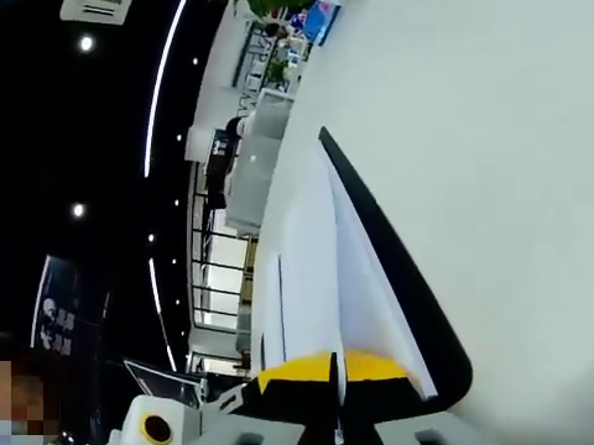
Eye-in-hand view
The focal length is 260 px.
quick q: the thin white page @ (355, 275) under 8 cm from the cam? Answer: no
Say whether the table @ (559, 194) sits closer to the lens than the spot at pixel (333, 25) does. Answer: yes
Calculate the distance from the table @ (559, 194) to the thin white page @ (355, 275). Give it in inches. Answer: 4.5 in
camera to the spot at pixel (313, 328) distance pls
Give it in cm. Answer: 19.3 cm
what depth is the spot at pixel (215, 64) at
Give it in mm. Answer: 4181 mm
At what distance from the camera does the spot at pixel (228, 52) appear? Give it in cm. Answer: 407.4 cm
